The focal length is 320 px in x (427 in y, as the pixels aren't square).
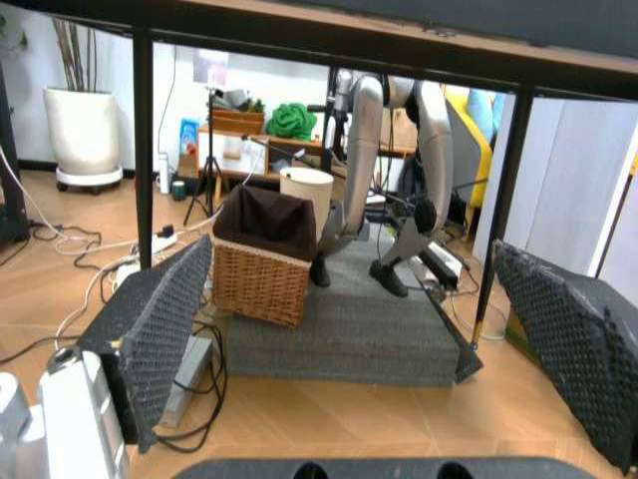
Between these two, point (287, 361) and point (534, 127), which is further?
point (534, 127)

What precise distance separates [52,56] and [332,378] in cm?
271.7

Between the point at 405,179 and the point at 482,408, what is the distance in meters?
1.608

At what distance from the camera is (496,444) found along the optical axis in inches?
36.67

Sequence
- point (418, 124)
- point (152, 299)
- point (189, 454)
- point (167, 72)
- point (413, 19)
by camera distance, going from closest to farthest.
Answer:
point (152, 299)
point (413, 19)
point (189, 454)
point (418, 124)
point (167, 72)

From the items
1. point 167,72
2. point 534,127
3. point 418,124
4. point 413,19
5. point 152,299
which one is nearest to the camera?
point 152,299

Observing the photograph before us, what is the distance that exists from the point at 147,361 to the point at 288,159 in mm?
2319

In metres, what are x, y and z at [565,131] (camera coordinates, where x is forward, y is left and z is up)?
(1.441, -1.126, 0.373)

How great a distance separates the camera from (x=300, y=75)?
2.532 metres

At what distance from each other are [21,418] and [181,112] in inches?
108.35

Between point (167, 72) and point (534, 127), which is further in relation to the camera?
point (167, 72)

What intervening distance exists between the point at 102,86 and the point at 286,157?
4.757 feet

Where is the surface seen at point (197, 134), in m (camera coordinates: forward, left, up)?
(2.353, 0.862, 0.588)

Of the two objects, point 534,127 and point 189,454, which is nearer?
point 189,454

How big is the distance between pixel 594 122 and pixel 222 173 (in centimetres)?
209.0

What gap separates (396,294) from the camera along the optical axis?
1318 mm

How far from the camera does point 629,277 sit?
3.938 feet

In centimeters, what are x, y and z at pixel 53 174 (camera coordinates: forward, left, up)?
(246.2, 202.2, 39.0)

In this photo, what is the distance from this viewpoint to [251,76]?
249.8 cm

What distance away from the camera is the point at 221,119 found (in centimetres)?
223.7

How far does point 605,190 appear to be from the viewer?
1274mm

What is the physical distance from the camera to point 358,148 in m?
1.035

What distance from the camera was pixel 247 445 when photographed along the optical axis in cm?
84.7
